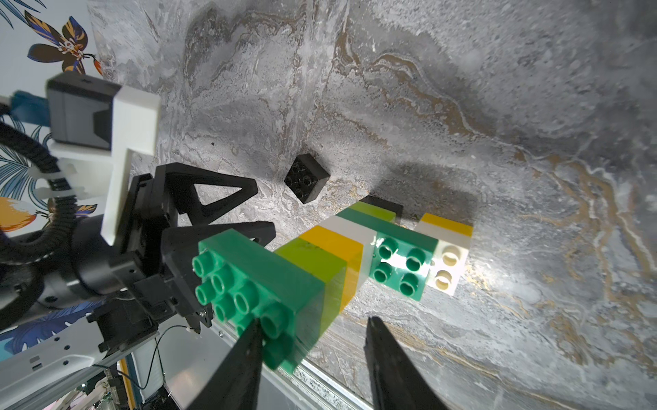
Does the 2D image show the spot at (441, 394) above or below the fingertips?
Below.
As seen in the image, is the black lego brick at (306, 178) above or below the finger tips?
Above.
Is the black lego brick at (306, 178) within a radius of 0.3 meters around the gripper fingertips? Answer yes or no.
Yes.
